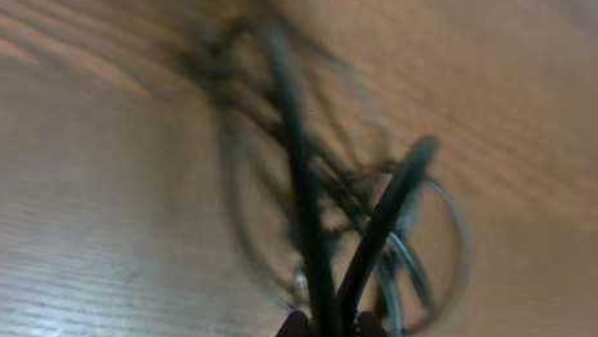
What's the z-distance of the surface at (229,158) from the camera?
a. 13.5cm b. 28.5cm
b. 28.5cm
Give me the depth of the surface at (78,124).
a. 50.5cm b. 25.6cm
b. 25.6cm
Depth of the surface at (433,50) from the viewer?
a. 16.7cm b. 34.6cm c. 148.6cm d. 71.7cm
b. 34.6cm
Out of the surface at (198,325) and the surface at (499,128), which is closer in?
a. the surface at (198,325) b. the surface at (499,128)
a. the surface at (198,325)
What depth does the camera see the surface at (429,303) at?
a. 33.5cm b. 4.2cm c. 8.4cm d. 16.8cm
a. 33.5cm
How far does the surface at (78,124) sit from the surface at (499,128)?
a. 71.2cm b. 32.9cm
b. 32.9cm
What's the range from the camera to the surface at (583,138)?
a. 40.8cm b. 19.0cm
a. 40.8cm
